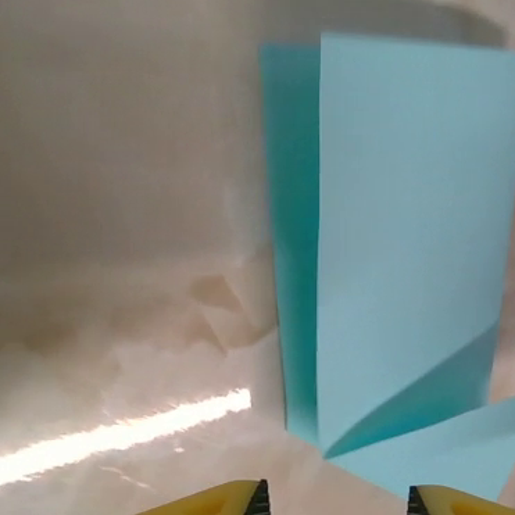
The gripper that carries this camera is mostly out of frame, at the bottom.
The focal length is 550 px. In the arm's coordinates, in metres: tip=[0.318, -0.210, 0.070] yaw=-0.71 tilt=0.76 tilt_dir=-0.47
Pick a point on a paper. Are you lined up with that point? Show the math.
Paper: pixel (394, 136)
Going straight down, the gripper lands at: (184, 403)
Offset right in the picture ≈ 0.059 m
Offset up in the picture ≈ 0.062 m
Picture right, in the arm's axes = (cos(yaw), sin(yaw)) = (cos(-0.71), sin(-0.71)) = (0.758, -0.652)
Picture up, in the arm's axes = (-sin(yaw), cos(yaw)) = (0.652, 0.758)
Move = offset right · picture right + offset up · picture up = 0.059 · (0.758, -0.652) + 0.062 · (0.652, 0.758) = (0.085, 0.009) m
Target = tip + move = (0.318, -0.210) + (0.085, 0.009) = (0.403, -0.201) m
Length of the move = √(0.085² + 0.009²) = 0.085 m
Lined up (within 0.02 m)? 0.085 ≥ 0.02, so no
